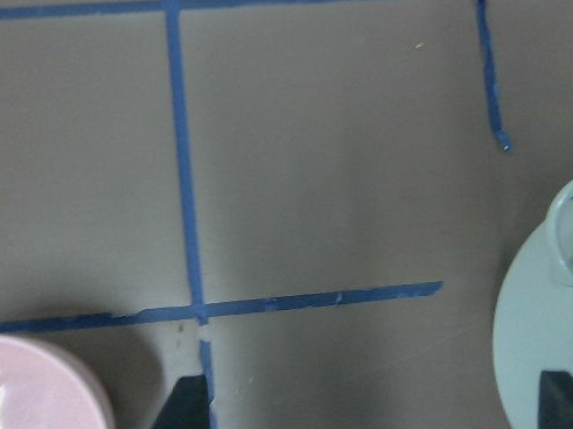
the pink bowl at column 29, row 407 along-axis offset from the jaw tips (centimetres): 21.4
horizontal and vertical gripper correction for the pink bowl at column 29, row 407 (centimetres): left by 22.6, down by 12.0
